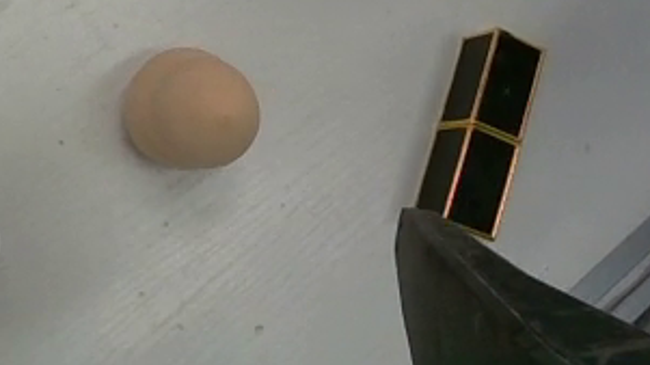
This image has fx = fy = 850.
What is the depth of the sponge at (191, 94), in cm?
25.3
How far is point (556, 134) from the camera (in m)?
0.34
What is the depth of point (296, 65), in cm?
30.5
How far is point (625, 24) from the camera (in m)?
0.35
